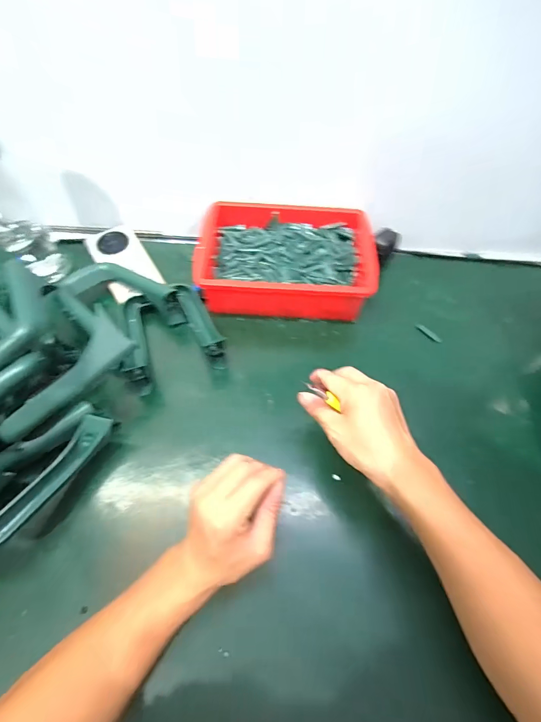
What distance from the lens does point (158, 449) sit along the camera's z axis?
1.375ft

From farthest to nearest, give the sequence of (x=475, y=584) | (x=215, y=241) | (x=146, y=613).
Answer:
(x=215, y=241), (x=146, y=613), (x=475, y=584)

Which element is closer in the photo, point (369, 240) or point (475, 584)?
point (475, 584)

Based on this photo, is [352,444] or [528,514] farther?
[528,514]

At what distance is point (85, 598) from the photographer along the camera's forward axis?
0.334 meters

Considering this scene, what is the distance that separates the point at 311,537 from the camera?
0.359 meters

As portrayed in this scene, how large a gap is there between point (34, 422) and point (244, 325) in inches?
11.18

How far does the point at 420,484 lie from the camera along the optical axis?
0.289 metres

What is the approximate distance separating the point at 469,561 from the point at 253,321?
1.238 feet

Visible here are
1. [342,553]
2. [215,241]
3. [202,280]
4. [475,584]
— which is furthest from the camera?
[215,241]

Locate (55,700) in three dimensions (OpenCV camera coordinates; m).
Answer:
(-0.160, 0.252, 0.257)

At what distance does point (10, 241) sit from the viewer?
1.661 feet

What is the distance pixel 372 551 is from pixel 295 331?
0.291 metres

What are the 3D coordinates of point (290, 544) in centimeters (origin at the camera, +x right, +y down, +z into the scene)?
(2.1, 19.0, 35.9)

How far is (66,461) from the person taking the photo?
0.372m

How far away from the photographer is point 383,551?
35.8 cm

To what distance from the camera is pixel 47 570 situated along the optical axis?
1.112 feet

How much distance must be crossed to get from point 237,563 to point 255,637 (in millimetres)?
98

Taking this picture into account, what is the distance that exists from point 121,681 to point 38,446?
234 mm

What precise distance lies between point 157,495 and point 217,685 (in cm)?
17.4

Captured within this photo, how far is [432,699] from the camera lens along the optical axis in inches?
11.80

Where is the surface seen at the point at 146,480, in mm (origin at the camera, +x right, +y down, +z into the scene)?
(-140, 135, 392)
